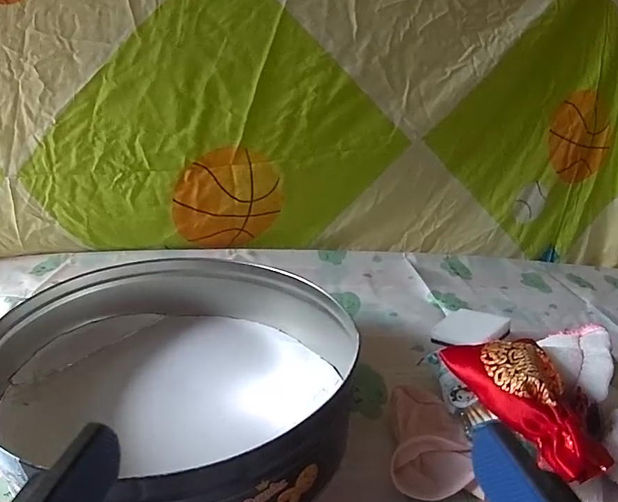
Operator: Who is nearer to the camera, the point at column 89, row 54 or the point at column 307, row 433?
Robot: the point at column 307, row 433
Operator: How far is the point at column 89, row 189 from where the picture was taken?
Robot: 51.4 cm
Operator: The point at column 9, row 153 or the point at column 61, row 251, which one's closer?
Robot: the point at column 9, row 153
Operator: What is the distance between the camera and the point at column 230, row 465?
Robot: 15.8 cm
Operator: Find the depth of the point at column 361, row 299.
Robot: 46.7 cm
